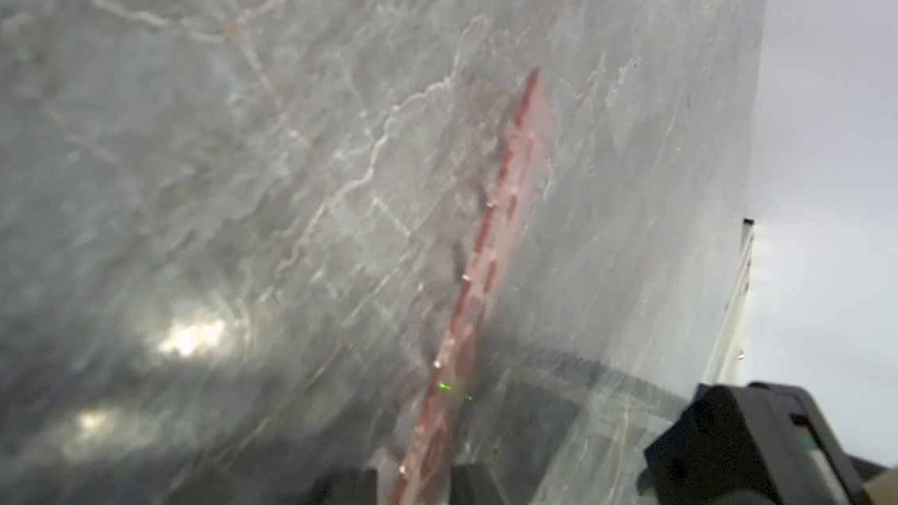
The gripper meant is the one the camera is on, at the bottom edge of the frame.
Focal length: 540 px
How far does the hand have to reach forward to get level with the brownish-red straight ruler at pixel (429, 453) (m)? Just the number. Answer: 0.017
